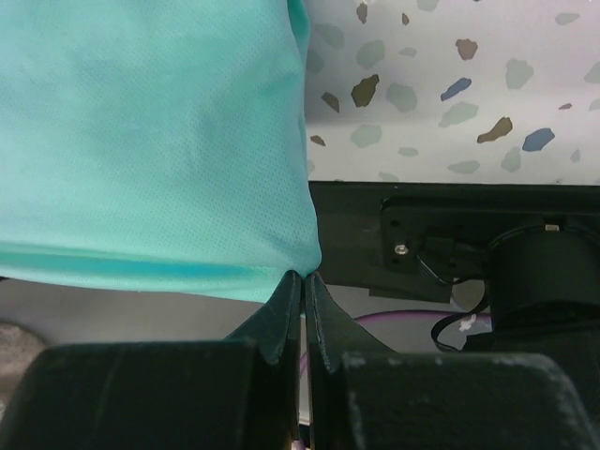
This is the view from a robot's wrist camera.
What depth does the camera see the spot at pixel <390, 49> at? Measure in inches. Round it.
7 in.

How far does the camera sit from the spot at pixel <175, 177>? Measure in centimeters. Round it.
15 cm.

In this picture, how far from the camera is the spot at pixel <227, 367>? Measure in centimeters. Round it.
3 cm.

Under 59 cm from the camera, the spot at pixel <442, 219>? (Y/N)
Y.

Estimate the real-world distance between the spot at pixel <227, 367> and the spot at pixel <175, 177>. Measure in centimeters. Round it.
14 cm.

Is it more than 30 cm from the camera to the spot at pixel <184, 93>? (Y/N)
N.

